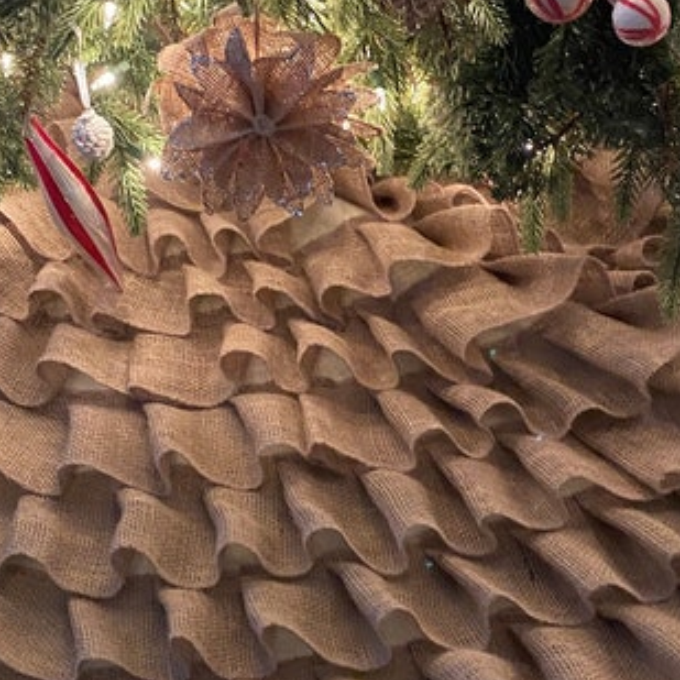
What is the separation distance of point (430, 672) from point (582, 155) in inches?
13.1

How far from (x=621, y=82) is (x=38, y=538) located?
44 centimetres

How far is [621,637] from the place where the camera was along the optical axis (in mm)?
838

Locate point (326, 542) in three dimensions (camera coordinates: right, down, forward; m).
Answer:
(-0.01, 0.12, 0.83)

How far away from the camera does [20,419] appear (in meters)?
0.88

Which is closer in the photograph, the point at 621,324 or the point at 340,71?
the point at 340,71

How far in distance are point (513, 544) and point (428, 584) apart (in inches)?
2.4

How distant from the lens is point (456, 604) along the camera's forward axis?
2.75 ft

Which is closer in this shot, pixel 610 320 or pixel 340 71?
pixel 340 71

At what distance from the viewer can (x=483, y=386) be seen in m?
0.91

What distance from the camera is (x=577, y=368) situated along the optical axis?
92cm

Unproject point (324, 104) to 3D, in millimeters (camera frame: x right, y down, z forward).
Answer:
(-9, -132, 782)

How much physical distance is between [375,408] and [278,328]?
0.28 ft

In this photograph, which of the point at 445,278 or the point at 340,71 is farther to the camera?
the point at 445,278

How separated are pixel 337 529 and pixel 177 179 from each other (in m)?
0.24

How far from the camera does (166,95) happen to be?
821 millimetres

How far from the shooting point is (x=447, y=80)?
0.86 m

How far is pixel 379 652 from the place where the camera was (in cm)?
82

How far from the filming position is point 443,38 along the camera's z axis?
2.66 feet

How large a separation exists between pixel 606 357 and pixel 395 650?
0.23 meters

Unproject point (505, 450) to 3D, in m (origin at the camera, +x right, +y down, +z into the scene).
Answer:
(0.10, 0.07, 0.90)
